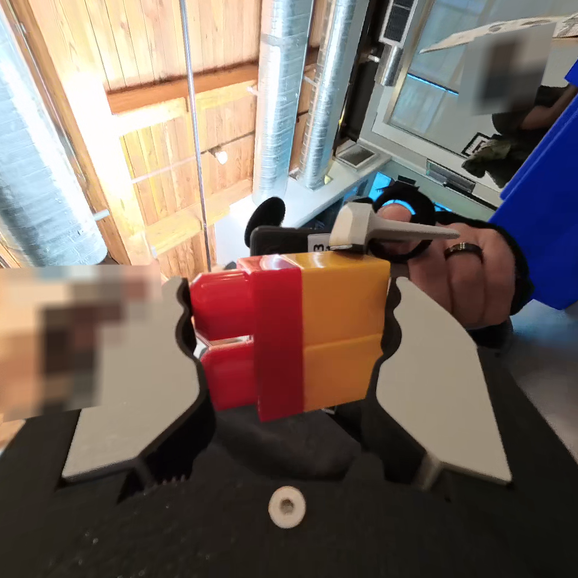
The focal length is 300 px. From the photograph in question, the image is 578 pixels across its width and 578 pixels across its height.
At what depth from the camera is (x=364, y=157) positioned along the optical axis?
4904 mm

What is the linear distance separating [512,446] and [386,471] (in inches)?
1.06

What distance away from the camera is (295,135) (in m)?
4.405

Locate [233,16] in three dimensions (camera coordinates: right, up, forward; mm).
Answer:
(-492, 2424, 2781)

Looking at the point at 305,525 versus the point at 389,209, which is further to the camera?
the point at 389,209

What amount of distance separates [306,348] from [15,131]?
190.1 centimetres

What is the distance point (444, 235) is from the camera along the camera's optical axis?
14.8 centimetres

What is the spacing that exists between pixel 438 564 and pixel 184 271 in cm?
429.4

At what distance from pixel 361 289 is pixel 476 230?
5.15 inches

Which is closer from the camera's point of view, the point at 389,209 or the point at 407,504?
the point at 407,504

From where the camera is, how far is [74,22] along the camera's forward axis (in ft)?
5.135

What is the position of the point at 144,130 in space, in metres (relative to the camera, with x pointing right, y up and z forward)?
(-1.268, 1.397, 2.724)

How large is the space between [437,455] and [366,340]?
0.071 metres

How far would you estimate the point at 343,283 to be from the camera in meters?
0.121

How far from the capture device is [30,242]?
1693mm

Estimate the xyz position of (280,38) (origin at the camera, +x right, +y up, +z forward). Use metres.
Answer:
(-0.066, 2.041, 2.537)

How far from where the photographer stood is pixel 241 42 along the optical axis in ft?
9.830

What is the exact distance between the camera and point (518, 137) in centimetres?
186.8

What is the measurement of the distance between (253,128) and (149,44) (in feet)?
5.006

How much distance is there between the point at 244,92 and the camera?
9.754ft
